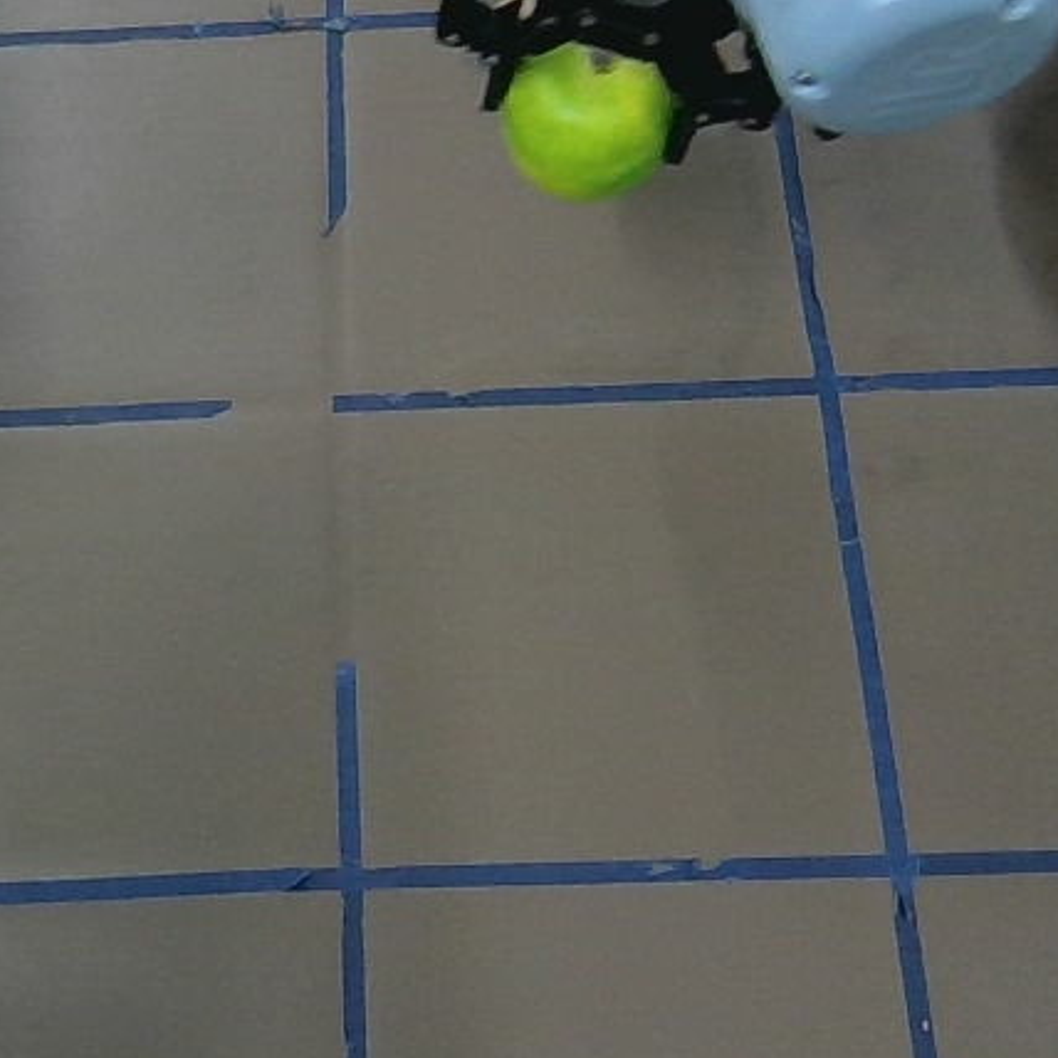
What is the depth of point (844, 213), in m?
0.913
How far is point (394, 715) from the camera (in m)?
0.812
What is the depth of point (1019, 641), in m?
0.815
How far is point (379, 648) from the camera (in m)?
0.830
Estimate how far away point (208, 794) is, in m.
0.802
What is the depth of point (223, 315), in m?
0.909
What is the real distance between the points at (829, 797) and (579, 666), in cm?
12.7
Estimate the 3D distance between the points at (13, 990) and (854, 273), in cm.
54.8
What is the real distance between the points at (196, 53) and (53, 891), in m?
0.470
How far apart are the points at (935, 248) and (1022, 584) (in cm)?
18.6
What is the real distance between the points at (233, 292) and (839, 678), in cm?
36.0
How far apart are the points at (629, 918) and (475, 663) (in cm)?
13.5
